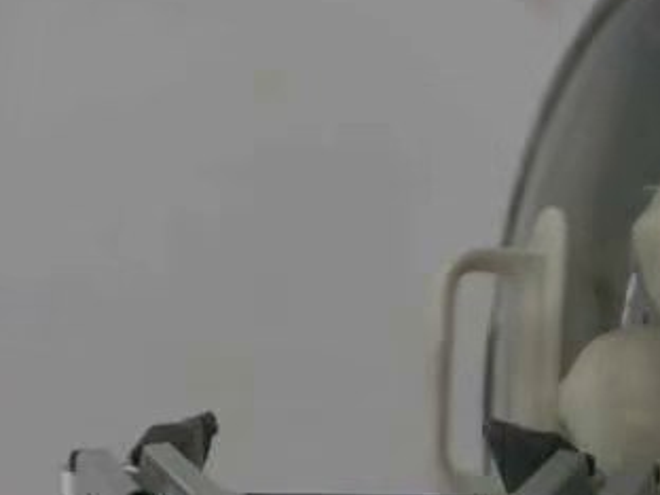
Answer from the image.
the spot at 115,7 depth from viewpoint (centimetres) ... 61.3
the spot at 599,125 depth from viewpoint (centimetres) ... 31.0
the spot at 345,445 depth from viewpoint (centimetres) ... 56.0
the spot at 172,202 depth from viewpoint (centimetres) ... 58.6
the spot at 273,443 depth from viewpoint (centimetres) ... 55.7
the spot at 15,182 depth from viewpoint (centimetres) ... 58.1
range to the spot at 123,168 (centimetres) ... 58.8
